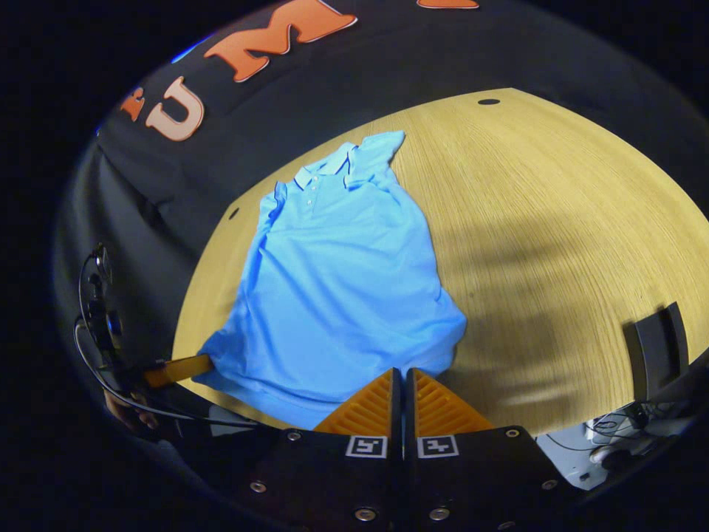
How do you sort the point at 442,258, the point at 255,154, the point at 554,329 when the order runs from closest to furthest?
1. the point at 554,329
2. the point at 442,258
3. the point at 255,154

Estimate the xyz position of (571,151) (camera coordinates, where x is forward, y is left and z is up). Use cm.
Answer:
(17.1, -26.4, 17.5)

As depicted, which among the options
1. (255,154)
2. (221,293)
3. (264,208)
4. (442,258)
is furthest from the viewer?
(255,154)

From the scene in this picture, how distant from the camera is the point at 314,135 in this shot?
1.939 ft

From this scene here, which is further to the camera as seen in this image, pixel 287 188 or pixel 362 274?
pixel 287 188

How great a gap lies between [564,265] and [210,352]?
41.1cm

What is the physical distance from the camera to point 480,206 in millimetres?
207

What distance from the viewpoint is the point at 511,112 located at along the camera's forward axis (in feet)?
0.913

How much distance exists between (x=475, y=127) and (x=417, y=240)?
0.287 m

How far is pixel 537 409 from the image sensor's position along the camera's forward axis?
9.1cm

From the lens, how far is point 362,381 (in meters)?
0.171

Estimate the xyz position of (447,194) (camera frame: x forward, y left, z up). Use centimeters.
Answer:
(24.0, -10.1, 9.2)

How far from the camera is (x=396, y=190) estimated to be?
27.4 centimetres

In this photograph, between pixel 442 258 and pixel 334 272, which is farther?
pixel 334 272

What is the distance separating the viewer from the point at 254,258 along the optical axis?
1.207 feet

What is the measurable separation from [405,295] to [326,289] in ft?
0.291

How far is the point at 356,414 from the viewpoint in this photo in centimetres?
9.0

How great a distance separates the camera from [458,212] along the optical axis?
0.218 meters

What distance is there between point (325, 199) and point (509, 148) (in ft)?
0.954

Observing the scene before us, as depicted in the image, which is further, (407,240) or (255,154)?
(255,154)

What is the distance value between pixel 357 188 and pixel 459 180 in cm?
15.1

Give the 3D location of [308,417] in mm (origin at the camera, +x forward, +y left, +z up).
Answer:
(173, 50, -154)

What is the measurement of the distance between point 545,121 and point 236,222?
767mm
